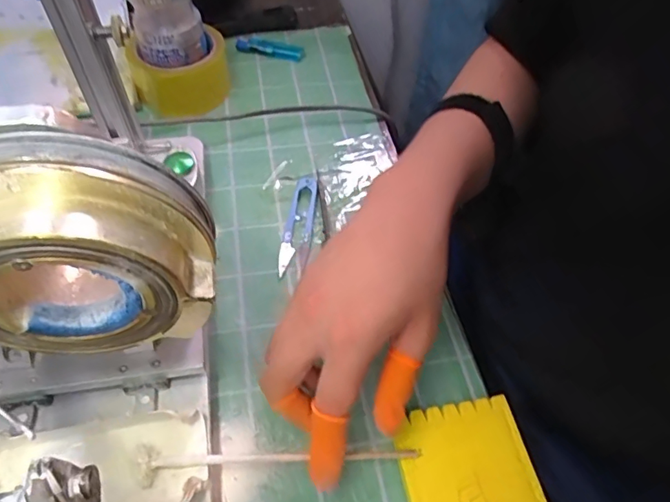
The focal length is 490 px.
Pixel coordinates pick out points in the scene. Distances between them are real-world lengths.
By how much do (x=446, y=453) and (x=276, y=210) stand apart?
0.241m

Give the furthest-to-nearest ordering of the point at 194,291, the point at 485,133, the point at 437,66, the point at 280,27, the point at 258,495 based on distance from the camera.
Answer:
1. the point at 437,66
2. the point at 280,27
3. the point at 485,133
4. the point at 258,495
5. the point at 194,291

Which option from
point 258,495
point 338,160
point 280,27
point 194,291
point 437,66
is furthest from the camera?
point 437,66

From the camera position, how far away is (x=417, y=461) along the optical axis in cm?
30.7

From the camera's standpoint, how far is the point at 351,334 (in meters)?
0.264

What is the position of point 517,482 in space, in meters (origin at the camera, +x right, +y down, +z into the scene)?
(0.113, 0.143, 0.303)

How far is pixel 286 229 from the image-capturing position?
0.425 meters

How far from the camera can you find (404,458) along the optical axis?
30.7 cm

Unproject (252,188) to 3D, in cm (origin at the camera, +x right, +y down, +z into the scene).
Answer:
(-7.6, -5.7, 45.1)

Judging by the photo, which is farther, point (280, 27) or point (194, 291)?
point (280, 27)

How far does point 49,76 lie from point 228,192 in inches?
9.64

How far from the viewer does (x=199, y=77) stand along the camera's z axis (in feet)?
1.617

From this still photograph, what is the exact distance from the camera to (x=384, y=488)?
1.013 feet

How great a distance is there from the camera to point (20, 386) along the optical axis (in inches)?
11.67

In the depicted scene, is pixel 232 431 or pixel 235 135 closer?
pixel 232 431

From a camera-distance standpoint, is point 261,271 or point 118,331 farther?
point 261,271

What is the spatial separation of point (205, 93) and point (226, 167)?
104 millimetres

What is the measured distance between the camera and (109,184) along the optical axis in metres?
0.187

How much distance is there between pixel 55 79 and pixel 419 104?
0.521 metres

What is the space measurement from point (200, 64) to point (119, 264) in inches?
13.68

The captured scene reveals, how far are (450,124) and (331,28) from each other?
1.079 ft

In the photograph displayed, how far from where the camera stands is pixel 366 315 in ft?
0.871

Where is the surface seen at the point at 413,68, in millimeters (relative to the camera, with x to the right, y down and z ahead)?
(124, -291, 782)
